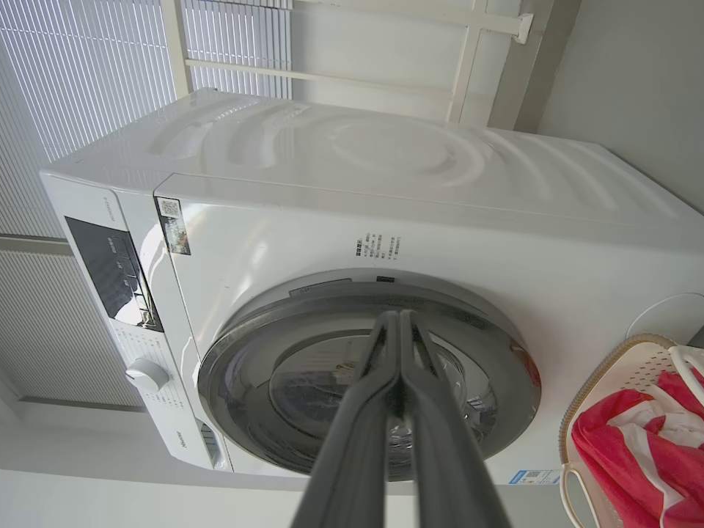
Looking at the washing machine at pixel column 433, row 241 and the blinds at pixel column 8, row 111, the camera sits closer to the washing machine.
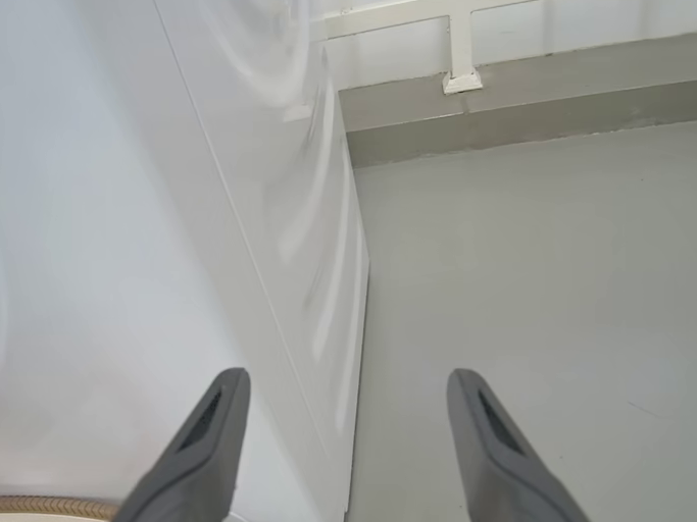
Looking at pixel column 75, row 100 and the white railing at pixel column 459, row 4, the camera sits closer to pixel column 75, row 100.
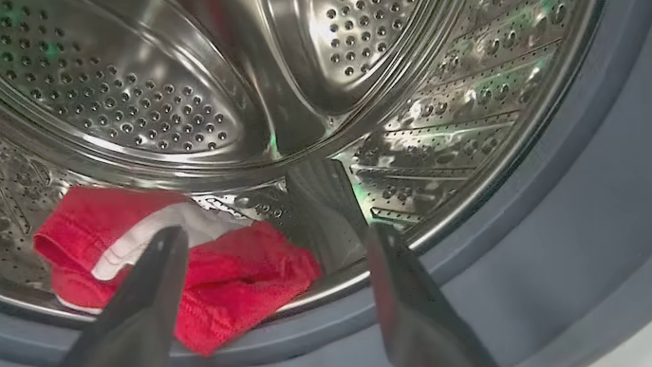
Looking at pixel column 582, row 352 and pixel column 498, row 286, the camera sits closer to pixel column 582, row 352.
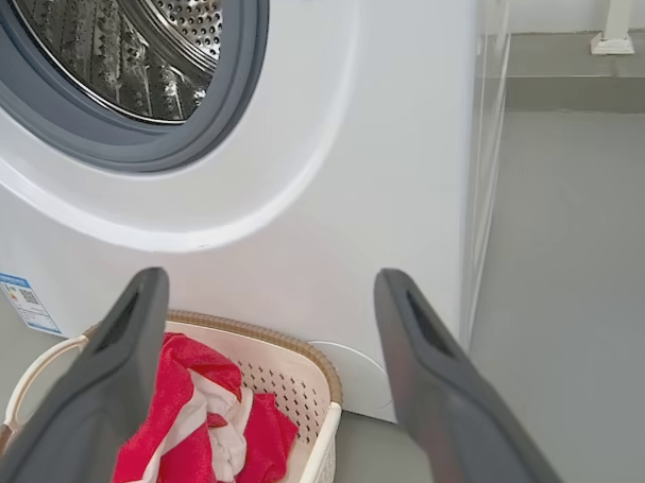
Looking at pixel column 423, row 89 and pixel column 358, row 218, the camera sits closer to pixel column 423, row 89.
